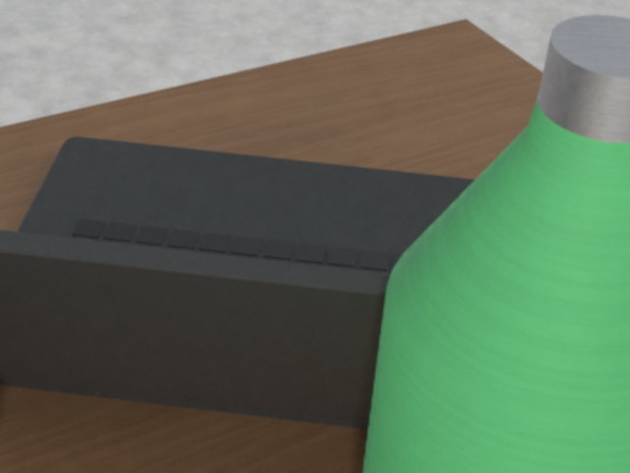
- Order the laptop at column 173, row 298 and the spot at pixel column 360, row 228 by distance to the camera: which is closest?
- the laptop at column 173, row 298
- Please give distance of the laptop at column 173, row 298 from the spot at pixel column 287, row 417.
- 7.1 inches
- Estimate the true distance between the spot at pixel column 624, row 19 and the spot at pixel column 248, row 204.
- 18.0 inches
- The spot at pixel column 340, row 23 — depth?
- 105.5 inches
